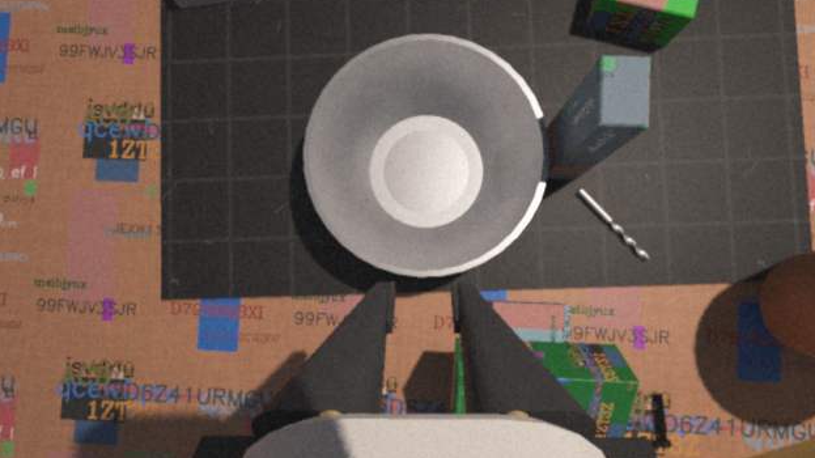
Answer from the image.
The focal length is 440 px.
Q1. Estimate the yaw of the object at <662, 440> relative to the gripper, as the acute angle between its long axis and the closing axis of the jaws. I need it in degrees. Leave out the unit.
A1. 86

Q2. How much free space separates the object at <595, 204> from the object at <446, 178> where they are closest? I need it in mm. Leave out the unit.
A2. 41

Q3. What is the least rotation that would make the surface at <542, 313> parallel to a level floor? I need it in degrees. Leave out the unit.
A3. 0

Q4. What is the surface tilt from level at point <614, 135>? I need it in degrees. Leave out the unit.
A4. 90

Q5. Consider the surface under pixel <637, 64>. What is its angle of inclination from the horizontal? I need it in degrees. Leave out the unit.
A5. 1

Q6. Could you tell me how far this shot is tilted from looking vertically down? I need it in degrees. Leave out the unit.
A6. 8

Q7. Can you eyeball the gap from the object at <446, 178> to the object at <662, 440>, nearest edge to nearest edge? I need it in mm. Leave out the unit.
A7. 130

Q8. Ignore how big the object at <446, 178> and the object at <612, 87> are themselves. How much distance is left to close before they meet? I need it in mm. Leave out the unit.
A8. 7

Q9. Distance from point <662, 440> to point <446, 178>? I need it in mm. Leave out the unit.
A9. 198

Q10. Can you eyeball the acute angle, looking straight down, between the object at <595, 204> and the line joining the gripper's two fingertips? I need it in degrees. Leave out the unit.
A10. 47

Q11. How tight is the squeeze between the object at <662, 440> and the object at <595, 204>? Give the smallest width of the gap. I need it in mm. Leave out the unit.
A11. 78

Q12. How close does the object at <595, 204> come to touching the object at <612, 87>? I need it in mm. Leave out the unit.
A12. 6

